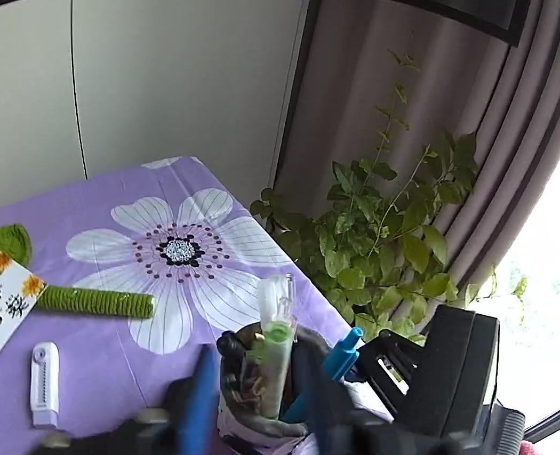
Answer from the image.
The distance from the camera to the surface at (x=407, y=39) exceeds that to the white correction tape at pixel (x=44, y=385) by 401 mm.
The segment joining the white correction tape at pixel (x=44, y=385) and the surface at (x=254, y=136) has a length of 792 mm.
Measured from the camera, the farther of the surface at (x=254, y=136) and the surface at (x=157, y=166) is the surface at (x=254, y=136).
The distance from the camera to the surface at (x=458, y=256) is 656 mm.
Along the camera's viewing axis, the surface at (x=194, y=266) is 348 mm out.
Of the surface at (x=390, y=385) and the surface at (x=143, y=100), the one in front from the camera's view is the surface at (x=390, y=385).
